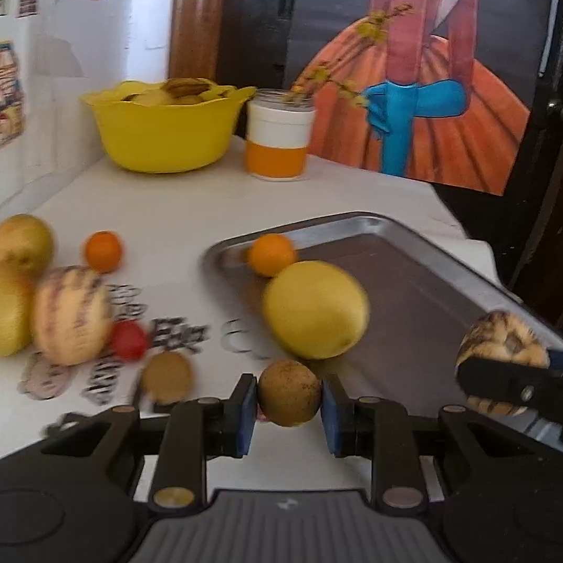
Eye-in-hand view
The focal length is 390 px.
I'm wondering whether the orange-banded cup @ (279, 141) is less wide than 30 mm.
No
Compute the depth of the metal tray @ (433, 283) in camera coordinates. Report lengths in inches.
12.3 in
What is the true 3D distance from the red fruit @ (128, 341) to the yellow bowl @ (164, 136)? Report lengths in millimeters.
274 mm
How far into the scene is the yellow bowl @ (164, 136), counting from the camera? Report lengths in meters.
0.388 m
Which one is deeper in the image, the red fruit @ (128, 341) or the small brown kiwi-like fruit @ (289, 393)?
The red fruit
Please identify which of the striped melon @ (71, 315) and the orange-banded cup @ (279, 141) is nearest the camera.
The striped melon
